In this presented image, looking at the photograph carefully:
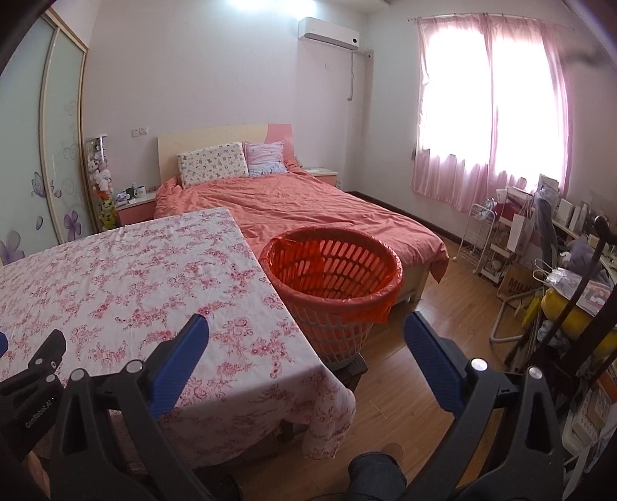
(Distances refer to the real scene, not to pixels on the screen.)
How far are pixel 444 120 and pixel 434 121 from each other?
125 millimetres

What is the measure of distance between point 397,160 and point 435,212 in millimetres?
819

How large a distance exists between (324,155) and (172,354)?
3163mm

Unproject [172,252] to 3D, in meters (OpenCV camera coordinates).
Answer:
(-0.277, 0.001, 0.435)

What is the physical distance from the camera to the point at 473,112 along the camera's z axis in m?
1.585

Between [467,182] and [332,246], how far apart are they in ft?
6.876

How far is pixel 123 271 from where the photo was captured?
36.3 cm

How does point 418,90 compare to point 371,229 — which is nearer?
point 371,229

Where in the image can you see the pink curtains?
(490, 116)

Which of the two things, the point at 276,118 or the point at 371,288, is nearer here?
the point at 371,288

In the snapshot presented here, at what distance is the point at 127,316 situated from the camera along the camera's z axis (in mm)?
268

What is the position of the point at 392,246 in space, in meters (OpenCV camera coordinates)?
(0.397, -0.027, 1.048)

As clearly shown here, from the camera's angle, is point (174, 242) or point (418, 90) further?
point (418, 90)

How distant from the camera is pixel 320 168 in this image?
2866 millimetres

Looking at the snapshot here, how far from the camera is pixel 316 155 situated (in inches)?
113.40

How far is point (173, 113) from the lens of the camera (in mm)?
1811

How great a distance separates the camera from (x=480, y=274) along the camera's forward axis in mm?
1691

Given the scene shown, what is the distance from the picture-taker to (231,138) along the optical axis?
2173 millimetres
